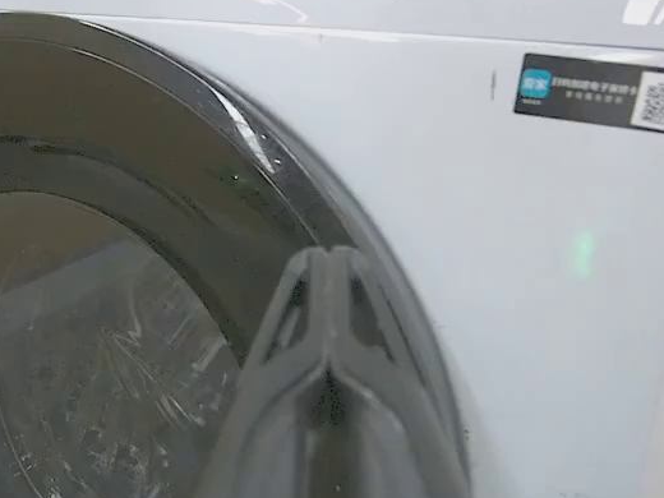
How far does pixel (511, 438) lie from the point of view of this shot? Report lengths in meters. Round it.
Around 0.27 meters.

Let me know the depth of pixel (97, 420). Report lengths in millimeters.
Pixel (97, 420) sits about 389 millimeters away.

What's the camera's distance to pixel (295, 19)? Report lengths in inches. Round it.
Maybe 11 inches.

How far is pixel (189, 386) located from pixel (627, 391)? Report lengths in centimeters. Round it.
It comes to 23 centimeters.

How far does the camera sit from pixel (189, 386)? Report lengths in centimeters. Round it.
36 centimeters from the camera.

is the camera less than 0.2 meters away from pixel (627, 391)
No.

